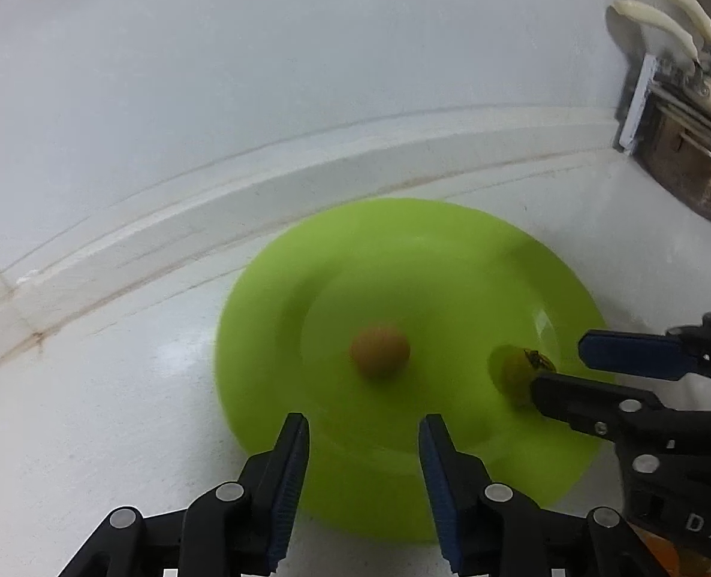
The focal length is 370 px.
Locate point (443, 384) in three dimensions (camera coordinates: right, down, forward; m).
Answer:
(0.044, 0.048, 0.176)

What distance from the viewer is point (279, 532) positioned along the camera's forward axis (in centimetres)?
6.6

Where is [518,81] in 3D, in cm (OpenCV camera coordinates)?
(15.6, -20.8, 29.5)

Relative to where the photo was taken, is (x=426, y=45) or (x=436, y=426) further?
(x=426, y=45)

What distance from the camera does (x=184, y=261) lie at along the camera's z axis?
25.1cm

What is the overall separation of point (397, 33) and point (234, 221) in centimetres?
18.3

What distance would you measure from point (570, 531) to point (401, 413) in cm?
11.3

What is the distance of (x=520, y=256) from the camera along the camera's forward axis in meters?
0.223

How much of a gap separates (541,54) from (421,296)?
29.1cm

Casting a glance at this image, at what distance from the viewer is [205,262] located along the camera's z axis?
0.252 metres

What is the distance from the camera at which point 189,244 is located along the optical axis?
24.6 centimetres

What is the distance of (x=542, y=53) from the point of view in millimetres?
278

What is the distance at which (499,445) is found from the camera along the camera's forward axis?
149 millimetres

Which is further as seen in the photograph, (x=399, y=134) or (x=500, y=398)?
(x=399, y=134)

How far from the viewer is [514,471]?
135mm

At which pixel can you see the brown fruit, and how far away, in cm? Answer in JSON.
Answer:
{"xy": [380, 351], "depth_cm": 17.1}

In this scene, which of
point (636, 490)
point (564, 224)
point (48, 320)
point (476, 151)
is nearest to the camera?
point (636, 490)

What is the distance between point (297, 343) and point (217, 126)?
0.152 metres
